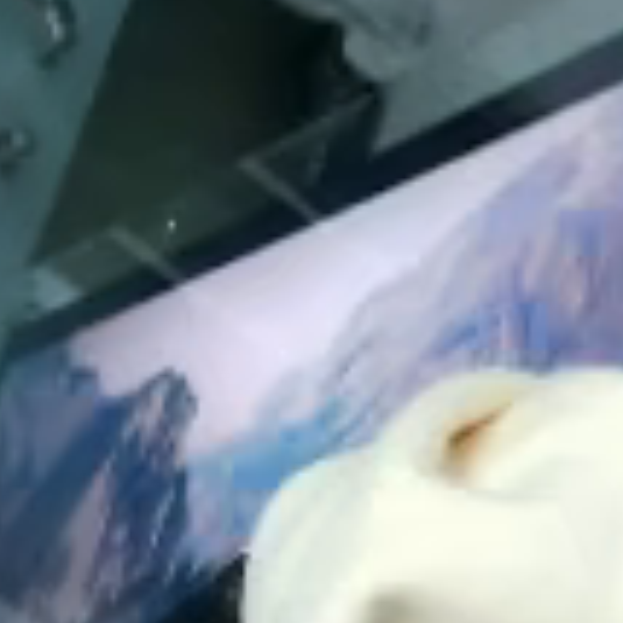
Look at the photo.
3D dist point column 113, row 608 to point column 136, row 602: 0.028 m
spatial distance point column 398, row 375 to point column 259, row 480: 0.134 m
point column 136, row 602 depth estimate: 1.000 m
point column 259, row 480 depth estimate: 0.980 m
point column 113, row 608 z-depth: 1.017 m
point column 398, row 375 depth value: 0.939 m
